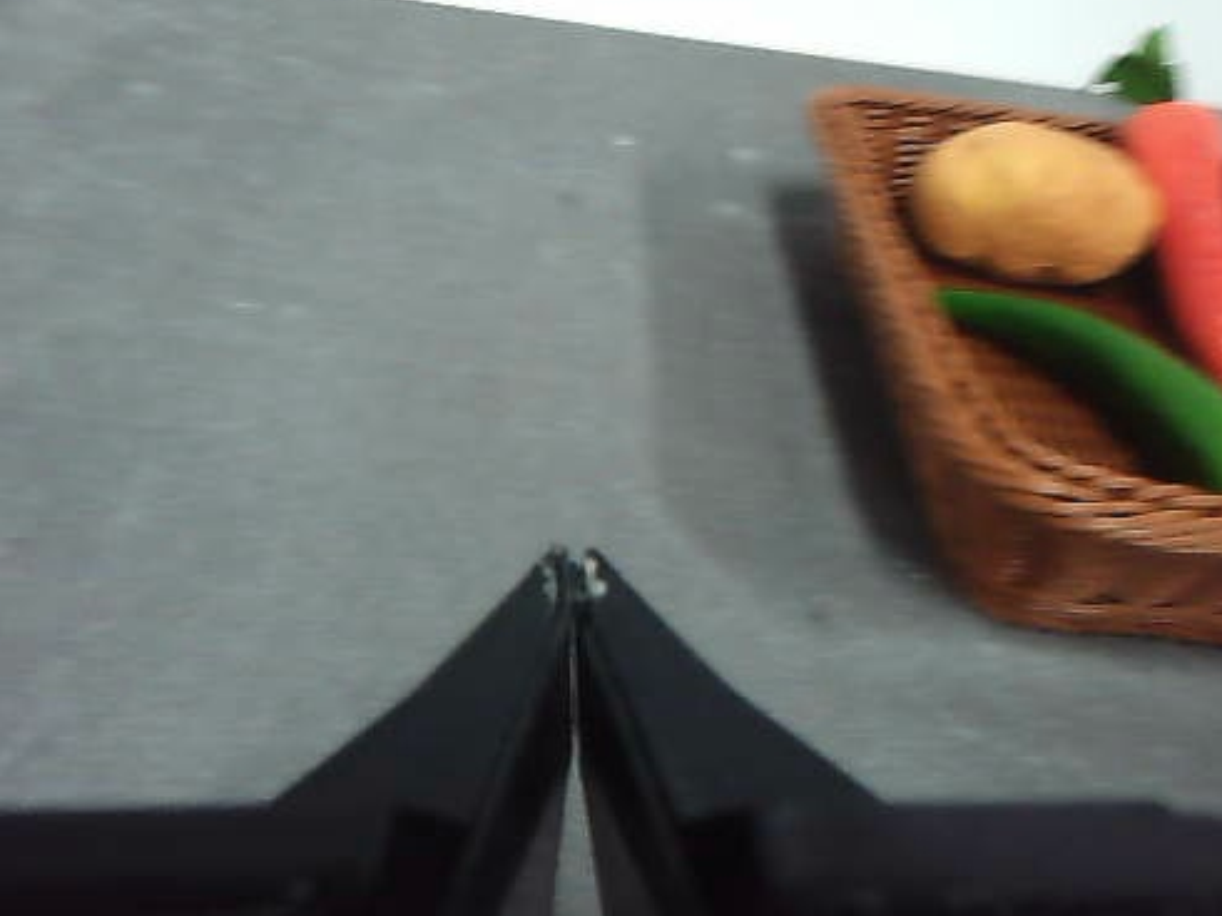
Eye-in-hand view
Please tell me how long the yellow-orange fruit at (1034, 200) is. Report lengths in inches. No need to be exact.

End to end, the yellow-orange fruit at (1034, 200) spans about 4 in.

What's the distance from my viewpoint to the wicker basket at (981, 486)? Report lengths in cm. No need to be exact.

The wicker basket at (981, 486) lies at roughly 27 cm from the camera.

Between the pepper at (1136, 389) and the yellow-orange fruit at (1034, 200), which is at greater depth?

Comparing how far the pepper at (1136, 389) and the yellow-orange fruit at (1034, 200) are from the camera, the farther is the yellow-orange fruit.

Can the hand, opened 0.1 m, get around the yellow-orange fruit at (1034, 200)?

Yes.

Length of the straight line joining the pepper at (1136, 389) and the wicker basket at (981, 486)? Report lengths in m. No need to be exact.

From the pepper at (1136, 389) to the wicker basket at (981, 486) it is 0.12 m.

